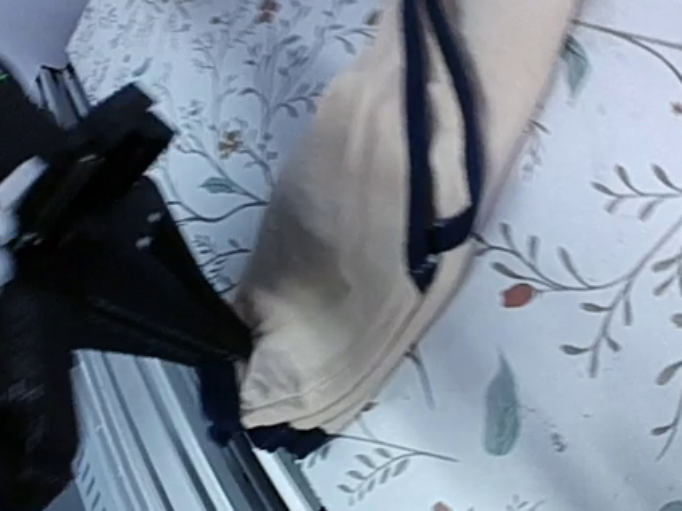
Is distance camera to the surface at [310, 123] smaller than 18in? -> yes
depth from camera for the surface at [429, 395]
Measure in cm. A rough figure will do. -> Estimated at 17cm.
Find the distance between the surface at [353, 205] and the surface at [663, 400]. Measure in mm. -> ~118mm
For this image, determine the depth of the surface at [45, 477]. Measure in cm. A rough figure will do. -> Depth: 10cm.
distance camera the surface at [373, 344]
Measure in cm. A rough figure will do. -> Depth: 18cm.
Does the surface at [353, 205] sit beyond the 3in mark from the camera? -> yes
